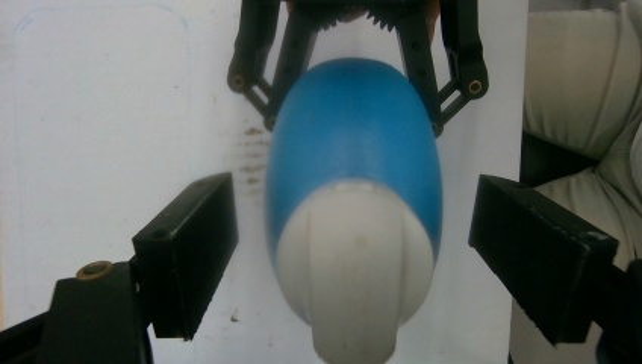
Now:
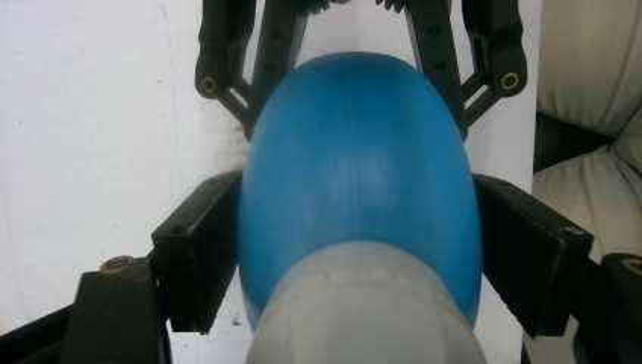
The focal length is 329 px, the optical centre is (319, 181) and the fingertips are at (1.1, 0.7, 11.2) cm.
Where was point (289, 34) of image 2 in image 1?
[305, 44]
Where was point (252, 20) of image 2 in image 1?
[273, 33]
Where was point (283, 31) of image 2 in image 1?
[300, 41]
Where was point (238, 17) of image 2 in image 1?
[265, 29]
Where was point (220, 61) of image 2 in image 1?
[249, 63]
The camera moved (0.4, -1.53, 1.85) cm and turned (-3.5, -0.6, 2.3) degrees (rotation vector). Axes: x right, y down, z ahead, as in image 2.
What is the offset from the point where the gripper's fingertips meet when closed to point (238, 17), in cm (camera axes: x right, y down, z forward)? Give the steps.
In image 1: (265, 29)
Lens distortion: small
Corrected for the turn = (265, 29) rotated by (3.5, 0.6, -2.3) degrees = (260, 7)
Shift in x = 260 - 238 = 22 px
Pixels from centre = 260 - 319 = -59 px
Depth = (focal length * move right - pixels from centre * move ahead) / shift = (329 * 0.4 - (-59) * 1.85) / 22 = (131.6 - (-109.15)) / 22 = 240.75 / 22 = 10.9 cm
Right of the camera = (x - centre x) * depth / focal length = (238 - 319) * 10.9 / 329 = -2.7 cm
Down from the camera = (y - centre y) * depth / focal length = (17 - 181) * 10.9 / 329 = -5.4 cm
From the fingertips = (right, down, depth) - fingertips = (-2.7, -5.4, 10.9) - (1.1, 0.7, 11.2) = (-3.8, -6.1, -0.3) cm
Would closing now pinch that exact spot? no
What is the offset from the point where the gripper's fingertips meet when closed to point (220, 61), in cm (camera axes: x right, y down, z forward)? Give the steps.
In image 1: (249, 63)
Lens distortion: small
Corrected for the turn = (249, 63) rotated by (3.5, 0.6, -2.3) degrees = (246, 43)
Shift in x = 246 - 220 = 26 px
Pixels from centre = 246 - 319 = -73 px
Depth = (focal length * move right - pixels from centre * move ahead) / shift = (329 * 0.4 - (-73) * 1.85) / 26 = (131.6 - (-135.05)) / 26 = 266.65 / 26 = 10.3 cm
Right of the camera = (x - centre x) * depth / focal length = (220 - 319) * 10.3 / 329 = -3.1 cm
Down from the camera = (y - centre y) * depth / focal length = (61 - 181) * 10.3 / 329 = -3.8 cm
From the fingertips = (right, down, depth) - fingertips = (-3.1, -3.8, 10.3) - (1.1, 0.7, 11.2) = (-4.2, -4.5, -0.9) cm
Would closing now pinch that exact spot? no
